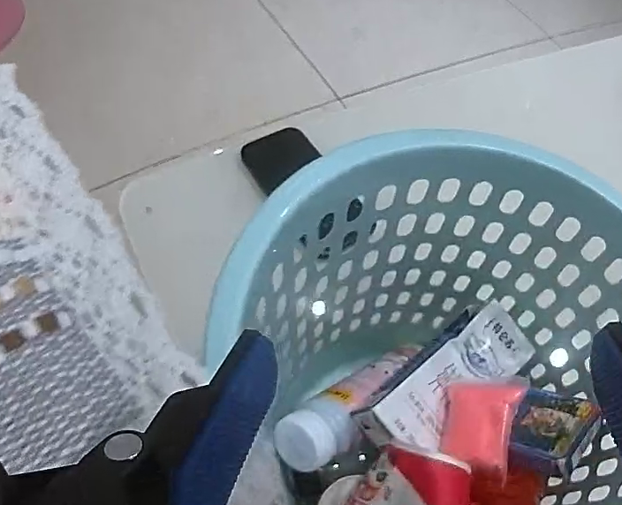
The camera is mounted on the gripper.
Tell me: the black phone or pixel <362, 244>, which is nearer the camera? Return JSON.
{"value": "pixel <362, 244>"}
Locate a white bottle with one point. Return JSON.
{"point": [304, 436]}
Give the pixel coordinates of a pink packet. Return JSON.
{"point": [481, 423]}
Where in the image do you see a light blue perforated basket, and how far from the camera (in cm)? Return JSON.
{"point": [348, 198], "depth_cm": 28.4}
